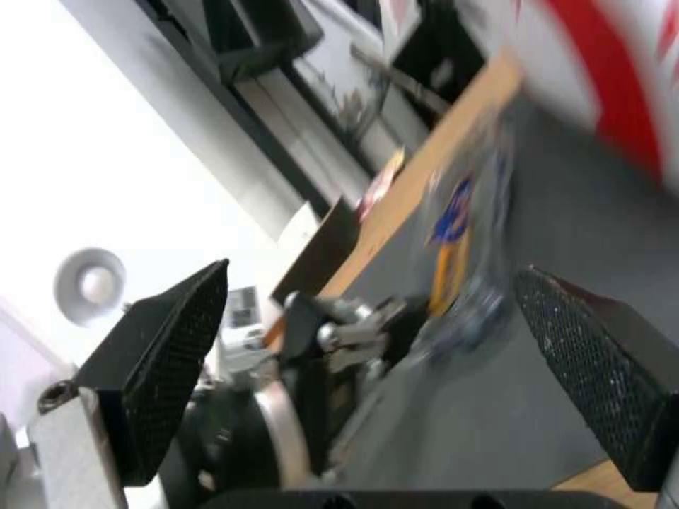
lens-to-spot at pixel (587,37) distance = 163 mm.
lens-to-spot at pixel (609,102) distance = 181 mm.
lens-to-spot at pixel (515,232) distance = 284 mm.
lens-to-spot at pixel (345,272) distance = 694 mm.
lens-to-spot at pixel (353,252) distance = 732 mm.
lens-to-spot at pixel (534,201) distance = 283 mm.
